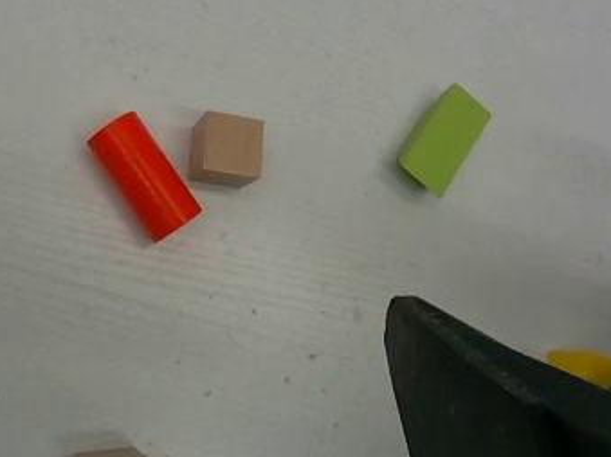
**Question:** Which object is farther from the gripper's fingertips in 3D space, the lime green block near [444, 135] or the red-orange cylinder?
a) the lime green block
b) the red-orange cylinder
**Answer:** a) the lime green block

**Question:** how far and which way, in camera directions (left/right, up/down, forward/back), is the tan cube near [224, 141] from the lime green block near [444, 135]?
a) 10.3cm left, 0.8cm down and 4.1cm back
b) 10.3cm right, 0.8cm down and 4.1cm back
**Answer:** a) 10.3cm left, 0.8cm down and 4.1cm back

